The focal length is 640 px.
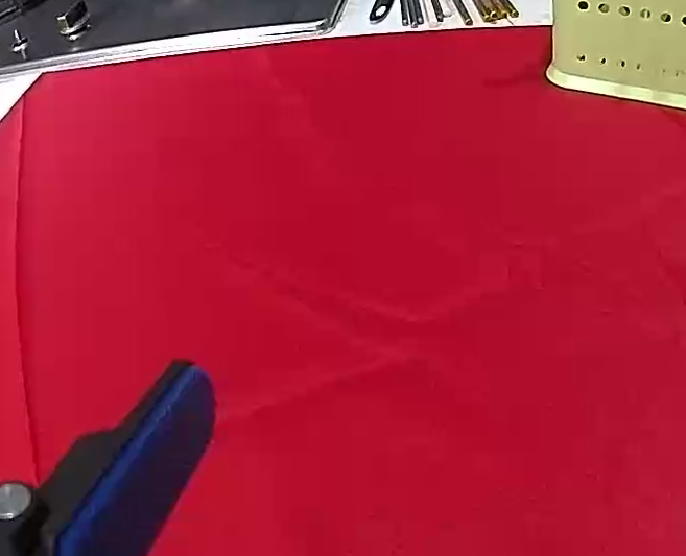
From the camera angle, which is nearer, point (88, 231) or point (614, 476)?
point (614, 476)

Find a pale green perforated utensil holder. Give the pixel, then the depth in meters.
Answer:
(646, 9), 0.355 meters

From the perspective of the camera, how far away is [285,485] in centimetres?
26.1

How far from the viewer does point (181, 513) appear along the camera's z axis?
0.848ft

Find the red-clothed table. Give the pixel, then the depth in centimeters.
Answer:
(474,281), 31.9 centimeters

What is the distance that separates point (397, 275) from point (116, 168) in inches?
9.46

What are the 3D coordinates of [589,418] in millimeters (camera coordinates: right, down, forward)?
(101, 62, 253)

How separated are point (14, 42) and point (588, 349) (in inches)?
28.50

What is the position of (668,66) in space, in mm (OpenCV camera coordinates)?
(217, -141, 375)

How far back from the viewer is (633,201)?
33.6cm

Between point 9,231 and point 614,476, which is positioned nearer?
point 614,476

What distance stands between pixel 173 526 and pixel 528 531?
14.4 cm

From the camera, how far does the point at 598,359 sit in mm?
272

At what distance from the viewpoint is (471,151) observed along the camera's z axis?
1.284 ft

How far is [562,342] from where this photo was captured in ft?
0.93

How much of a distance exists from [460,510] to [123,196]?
30.5 centimetres

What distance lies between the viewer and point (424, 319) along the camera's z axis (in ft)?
1.01

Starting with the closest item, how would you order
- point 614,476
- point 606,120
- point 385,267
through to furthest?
point 614,476 → point 385,267 → point 606,120

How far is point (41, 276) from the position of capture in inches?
14.93
